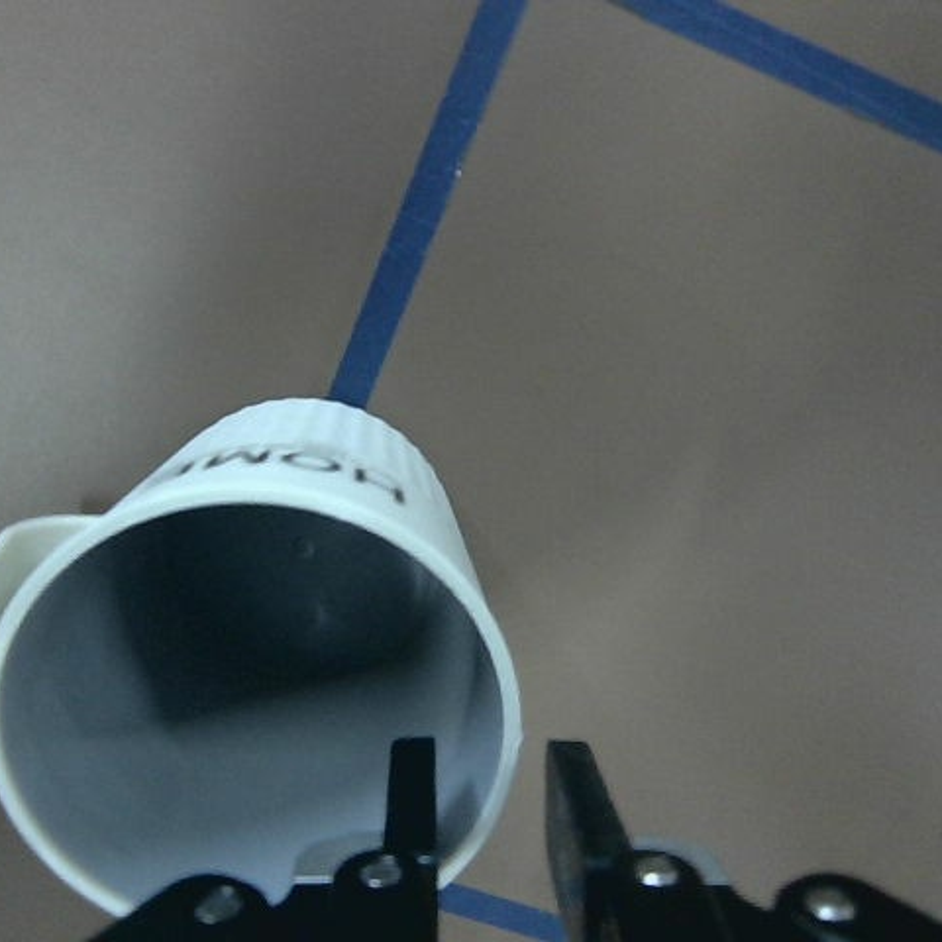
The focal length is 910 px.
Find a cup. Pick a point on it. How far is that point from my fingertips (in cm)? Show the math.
Where the fingertips would meet: pixel (489, 800), depth ~ 16.0 cm
Cup: pixel (120, 691), depth ~ 18.6 cm
Forward = object depth - fingertip depth = 18.6 - 16.0 = 2.6 cm
Right of the fingertips ~ -7.4 cm
Down from the fingertips ~ -1.3 cm
Distance = sqrt(forward**2 + right**2 + down**2) = sqrt(2.6**2 + (-7.4)**2 + (-1.3)**2) = 8.0 cm
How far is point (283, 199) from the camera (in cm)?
21.4
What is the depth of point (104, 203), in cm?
21.3
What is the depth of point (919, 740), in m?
0.257
